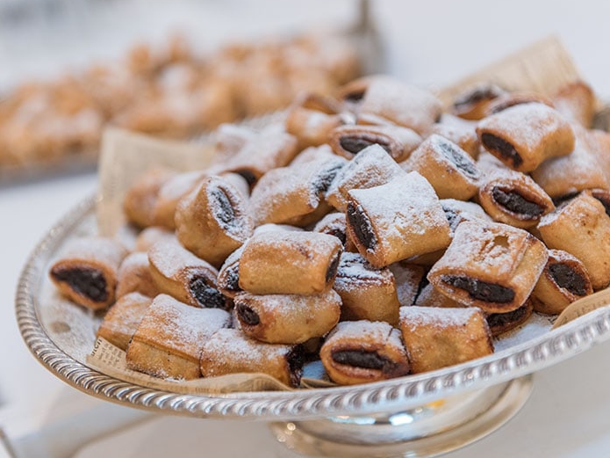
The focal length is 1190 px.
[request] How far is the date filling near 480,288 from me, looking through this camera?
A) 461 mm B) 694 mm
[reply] A
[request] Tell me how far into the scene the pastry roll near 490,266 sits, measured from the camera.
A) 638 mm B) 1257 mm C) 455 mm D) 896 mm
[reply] C
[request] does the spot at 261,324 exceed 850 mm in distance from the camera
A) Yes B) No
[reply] B
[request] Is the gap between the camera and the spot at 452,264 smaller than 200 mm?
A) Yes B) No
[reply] B
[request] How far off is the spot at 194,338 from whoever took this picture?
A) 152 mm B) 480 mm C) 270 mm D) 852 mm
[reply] B
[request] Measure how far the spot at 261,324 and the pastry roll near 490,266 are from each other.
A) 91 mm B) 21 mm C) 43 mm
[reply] A
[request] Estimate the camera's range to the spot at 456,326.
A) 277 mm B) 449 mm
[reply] B
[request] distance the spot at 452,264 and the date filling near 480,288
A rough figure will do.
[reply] 15 mm
